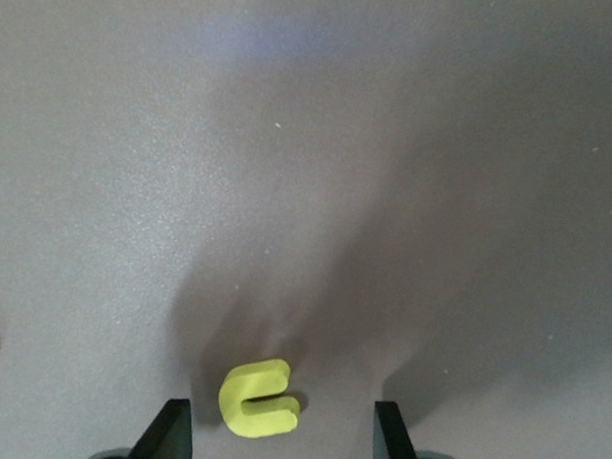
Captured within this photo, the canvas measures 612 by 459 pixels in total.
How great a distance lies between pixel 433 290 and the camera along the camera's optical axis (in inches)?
5.83

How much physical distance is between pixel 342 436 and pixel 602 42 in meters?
0.145

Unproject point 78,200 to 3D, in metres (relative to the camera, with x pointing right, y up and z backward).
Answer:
(-0.071, 0.009, -0.150)

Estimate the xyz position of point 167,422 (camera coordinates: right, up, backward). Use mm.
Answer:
(-41, -57, -136)

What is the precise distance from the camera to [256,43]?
0.137 meters

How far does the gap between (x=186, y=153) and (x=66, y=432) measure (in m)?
0.110

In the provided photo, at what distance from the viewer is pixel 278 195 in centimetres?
14.5

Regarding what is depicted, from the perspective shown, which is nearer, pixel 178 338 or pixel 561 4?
pixel 561 4

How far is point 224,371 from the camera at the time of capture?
0.158 m

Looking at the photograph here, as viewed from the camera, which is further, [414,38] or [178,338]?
[178,338]

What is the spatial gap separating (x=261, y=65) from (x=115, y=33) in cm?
4.3

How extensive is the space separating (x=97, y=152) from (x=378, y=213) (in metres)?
0.088

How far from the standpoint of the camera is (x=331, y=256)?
148 millimetres

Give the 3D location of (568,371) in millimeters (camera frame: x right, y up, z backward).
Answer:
(86, -47, -151)

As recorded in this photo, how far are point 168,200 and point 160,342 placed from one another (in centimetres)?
4.8

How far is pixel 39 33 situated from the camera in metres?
0.140

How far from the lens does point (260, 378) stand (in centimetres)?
15.0

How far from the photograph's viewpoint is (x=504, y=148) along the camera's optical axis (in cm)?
13.8

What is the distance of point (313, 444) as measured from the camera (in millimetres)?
162

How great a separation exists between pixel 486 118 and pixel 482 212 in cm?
2.8
